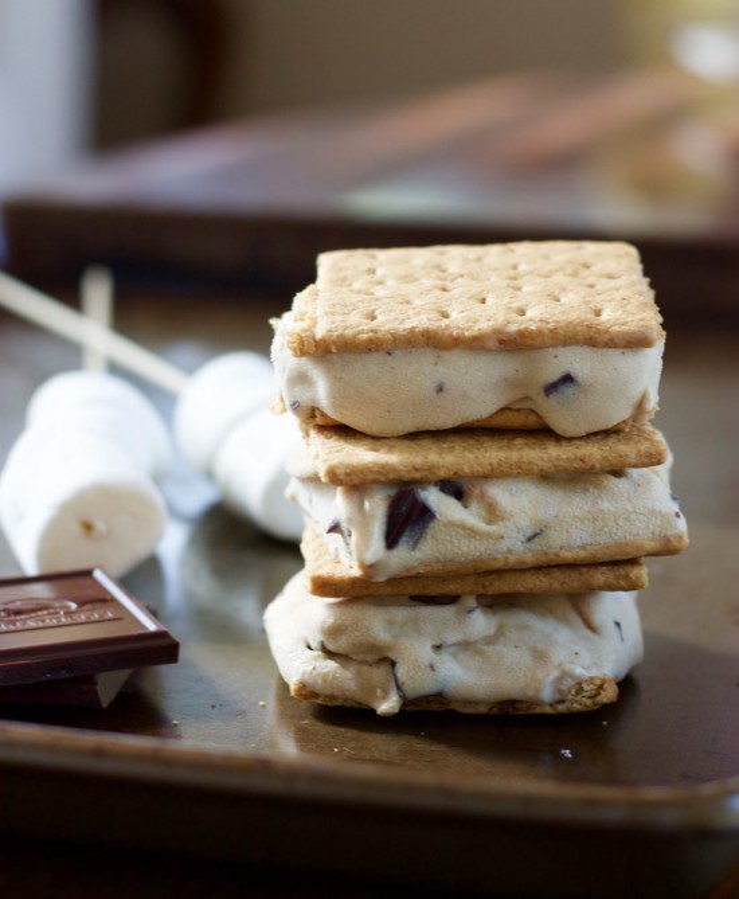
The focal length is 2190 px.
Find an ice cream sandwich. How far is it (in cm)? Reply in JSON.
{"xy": [474, 337], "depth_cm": 35.4}
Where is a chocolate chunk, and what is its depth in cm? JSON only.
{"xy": [407, 518], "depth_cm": 35.7}
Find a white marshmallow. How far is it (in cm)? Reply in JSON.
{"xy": [106, 415], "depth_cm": 45.5}
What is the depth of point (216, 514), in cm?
47.3
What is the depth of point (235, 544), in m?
0.46
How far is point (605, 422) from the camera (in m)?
0.36
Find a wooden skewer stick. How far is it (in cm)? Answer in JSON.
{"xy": [96, 311], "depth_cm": 60.7}
